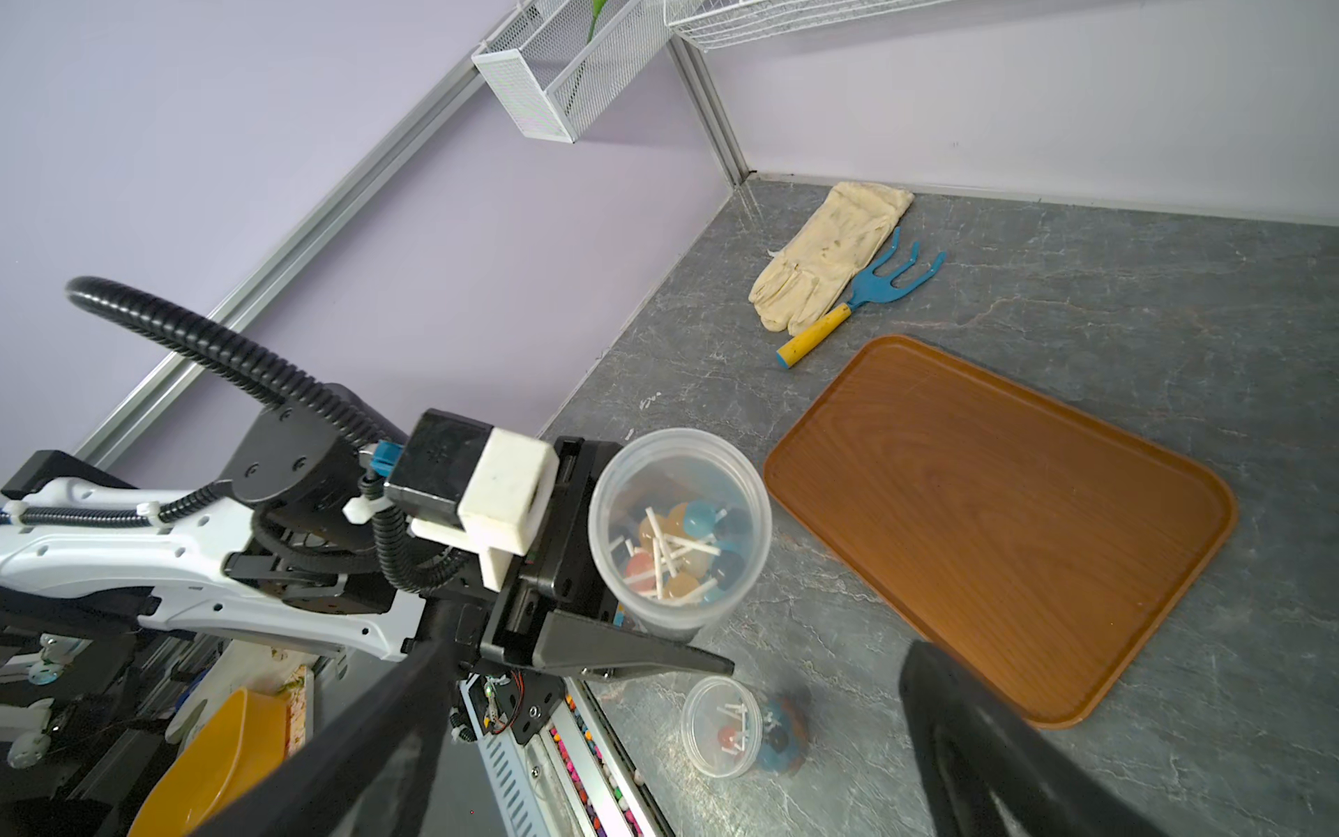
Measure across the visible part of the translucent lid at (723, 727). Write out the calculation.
Physical span ≈ 5.4 cm
Opposite edges: (681, 727), (761, 727)
Span in the image = 761 - 681 = 80 px
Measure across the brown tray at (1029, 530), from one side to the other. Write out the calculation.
Physical span ≈ 22.2 cm
Opposite edges: (904, 617), (1068, 406)
Span in the image = √((1068 - 904)² + (617 - 406)²) = 267 px
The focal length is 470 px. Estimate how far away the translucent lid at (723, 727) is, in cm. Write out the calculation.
Depth = focal length · physical span / span in the image = 470 · 5.4 / 80 = 31.7 cm
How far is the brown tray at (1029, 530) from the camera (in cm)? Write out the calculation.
Depth = focal length · physical span / span in the image = 470 · 22.2 / 267 = 39.1 cm
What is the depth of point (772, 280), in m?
0.669
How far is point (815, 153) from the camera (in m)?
0.734
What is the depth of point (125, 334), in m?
0.501
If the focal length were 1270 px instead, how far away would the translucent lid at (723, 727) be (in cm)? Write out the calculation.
Depth = focal length · physical span / span in the image = 1270 · 5.4 / 80 = 85.7 cm
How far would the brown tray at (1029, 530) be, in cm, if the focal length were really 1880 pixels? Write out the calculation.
Depth = focal length · physical span / span in the image = 1880 · 22.2 / 267 = 156.3 cm
